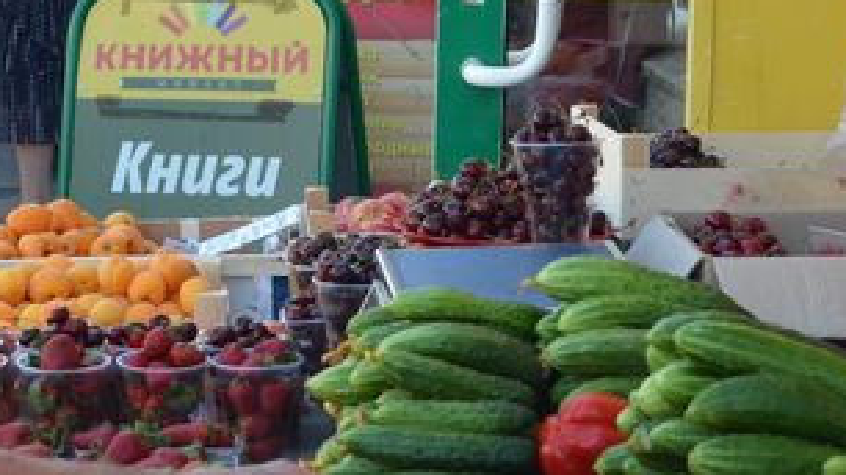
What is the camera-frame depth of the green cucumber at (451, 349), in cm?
363.1
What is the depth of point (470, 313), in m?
3.758
